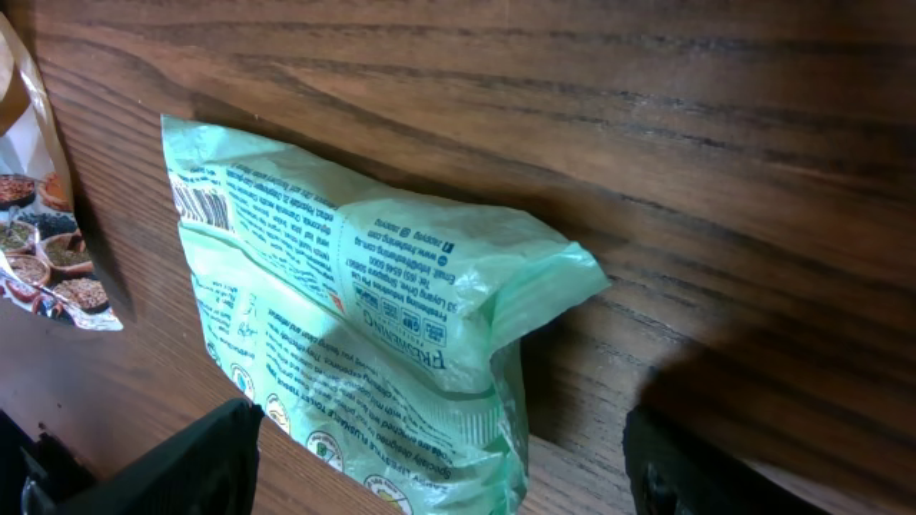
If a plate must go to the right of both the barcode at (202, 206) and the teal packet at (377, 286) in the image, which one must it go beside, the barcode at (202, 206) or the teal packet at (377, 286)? The teal packet.
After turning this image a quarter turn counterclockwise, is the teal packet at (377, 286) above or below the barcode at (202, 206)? Above.
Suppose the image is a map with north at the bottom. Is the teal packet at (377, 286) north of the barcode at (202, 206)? Yes.
